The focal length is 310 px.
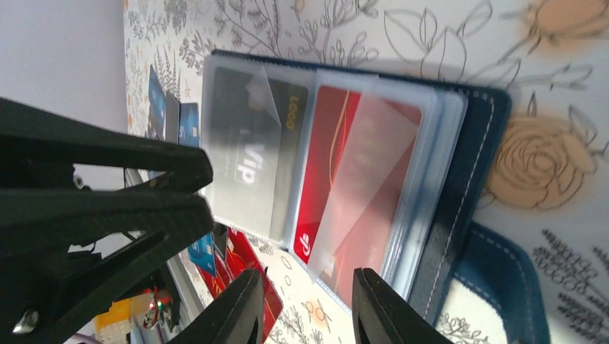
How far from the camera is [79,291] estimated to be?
0.341ft

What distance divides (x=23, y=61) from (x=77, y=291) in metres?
0.610

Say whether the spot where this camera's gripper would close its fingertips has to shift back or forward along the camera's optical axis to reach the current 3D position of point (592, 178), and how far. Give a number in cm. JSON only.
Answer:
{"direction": "back", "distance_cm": 2.1}

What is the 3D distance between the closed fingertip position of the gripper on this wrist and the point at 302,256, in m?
0.059

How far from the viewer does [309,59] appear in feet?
0.504

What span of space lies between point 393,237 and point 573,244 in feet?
0.161

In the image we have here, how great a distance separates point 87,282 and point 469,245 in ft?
0.421

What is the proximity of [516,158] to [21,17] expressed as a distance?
0.694m

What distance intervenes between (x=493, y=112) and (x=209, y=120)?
13.3 cm

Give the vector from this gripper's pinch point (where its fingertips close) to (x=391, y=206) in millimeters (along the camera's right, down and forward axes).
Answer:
(28, -23, 13)

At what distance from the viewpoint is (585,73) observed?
0.073 m

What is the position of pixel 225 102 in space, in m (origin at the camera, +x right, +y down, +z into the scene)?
(-0.041, -0.037, 0.159)

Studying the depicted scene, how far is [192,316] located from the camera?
0.367 meters

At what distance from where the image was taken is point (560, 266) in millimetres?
81

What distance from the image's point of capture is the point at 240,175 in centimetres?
17.0

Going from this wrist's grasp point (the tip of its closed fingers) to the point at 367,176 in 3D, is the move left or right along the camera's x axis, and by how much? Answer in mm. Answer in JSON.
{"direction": "right", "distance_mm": 21}

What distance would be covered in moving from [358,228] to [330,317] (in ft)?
0.219

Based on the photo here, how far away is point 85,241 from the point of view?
3.64 inches

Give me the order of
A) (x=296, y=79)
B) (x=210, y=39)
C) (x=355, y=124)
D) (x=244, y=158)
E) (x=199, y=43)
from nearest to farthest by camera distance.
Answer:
(x=355, y=124) < (x=296, y=79) < (x=244, y=158) < (x=210, y=39) < (x=199, y=43)

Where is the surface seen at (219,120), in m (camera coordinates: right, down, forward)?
(-0.046, -0.029, 0.164)

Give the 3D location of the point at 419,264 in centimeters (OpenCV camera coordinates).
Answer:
(4.1, 3.2, 11.0)

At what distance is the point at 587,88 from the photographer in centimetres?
7.3

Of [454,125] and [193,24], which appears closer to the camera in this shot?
[454,125]

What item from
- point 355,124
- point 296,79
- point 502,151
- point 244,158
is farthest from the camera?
point 244,158

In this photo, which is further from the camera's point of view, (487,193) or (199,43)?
(199,43)

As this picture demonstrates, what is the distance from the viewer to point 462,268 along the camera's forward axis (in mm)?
101

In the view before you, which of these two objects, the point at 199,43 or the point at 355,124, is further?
the point at 199,43
